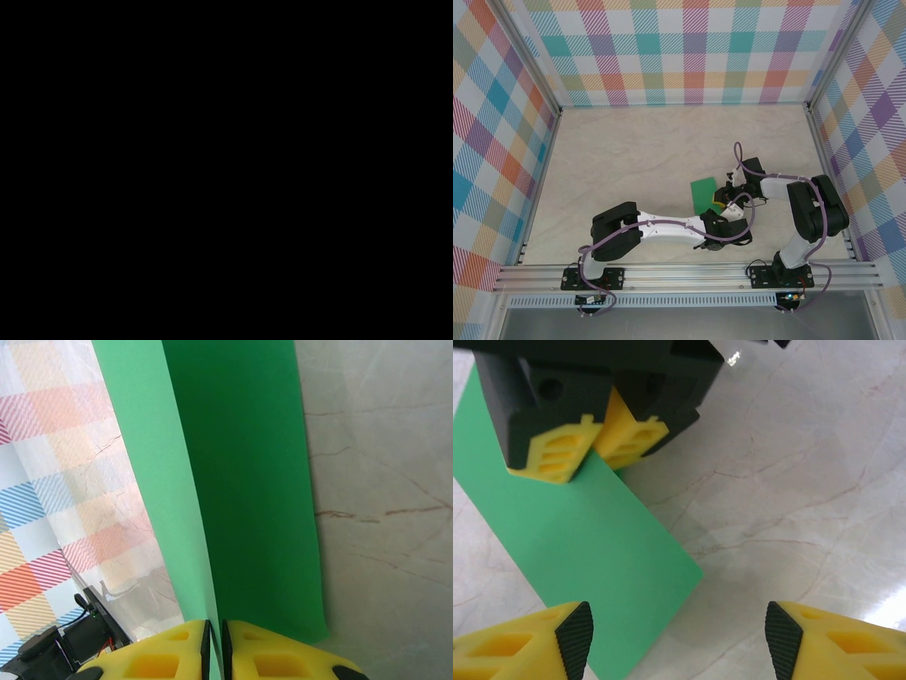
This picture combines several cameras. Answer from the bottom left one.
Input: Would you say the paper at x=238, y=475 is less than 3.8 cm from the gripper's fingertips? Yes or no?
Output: No.
